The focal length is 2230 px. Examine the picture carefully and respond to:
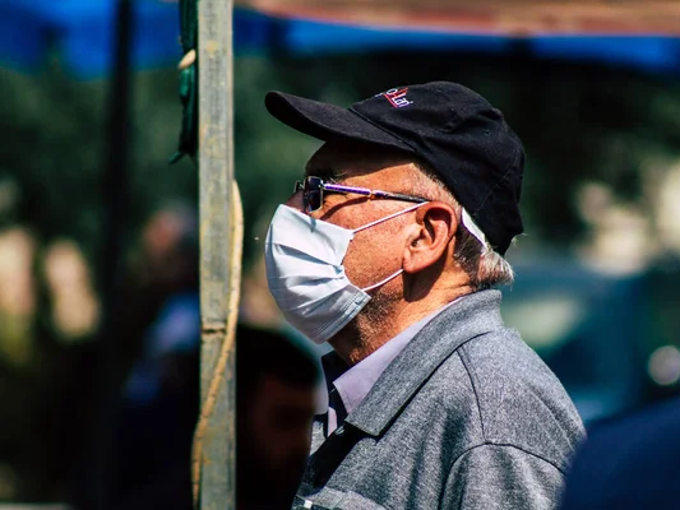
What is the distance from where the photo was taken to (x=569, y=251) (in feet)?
85.7

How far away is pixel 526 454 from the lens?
367 cm

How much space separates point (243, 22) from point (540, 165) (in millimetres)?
12740

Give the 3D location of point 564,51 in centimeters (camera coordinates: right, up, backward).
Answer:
(109, 98, -1077)

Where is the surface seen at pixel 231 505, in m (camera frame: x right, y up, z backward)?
(-0.20, -0.45, -4.03)

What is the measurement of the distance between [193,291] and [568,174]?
37.9 ft

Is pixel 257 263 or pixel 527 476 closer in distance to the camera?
pixel 527 476

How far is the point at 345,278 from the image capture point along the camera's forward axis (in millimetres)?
4375

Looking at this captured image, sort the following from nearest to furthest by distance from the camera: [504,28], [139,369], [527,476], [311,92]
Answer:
[527,476] < [504,28] < [139,369] < [311,92]

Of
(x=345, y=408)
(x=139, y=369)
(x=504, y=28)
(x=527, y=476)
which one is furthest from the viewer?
(x=139, y=369)

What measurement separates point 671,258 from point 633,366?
248 centimetres

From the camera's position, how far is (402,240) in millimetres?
4359

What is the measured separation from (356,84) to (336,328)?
1538 centimetres

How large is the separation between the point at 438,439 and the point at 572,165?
1839 centimetres

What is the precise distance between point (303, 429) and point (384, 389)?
135 inches

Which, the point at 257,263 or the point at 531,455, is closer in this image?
the point at 531,455

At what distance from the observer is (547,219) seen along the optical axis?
24441mm

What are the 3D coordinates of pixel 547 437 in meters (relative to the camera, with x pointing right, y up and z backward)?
(0.35, -0.31, -3.75)

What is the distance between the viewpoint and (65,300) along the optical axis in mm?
25908

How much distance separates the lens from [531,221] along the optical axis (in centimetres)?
2419

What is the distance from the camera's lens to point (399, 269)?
4.33 metres

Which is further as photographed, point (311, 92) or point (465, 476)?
point (311, 92)

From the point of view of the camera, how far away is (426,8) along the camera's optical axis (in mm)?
8194
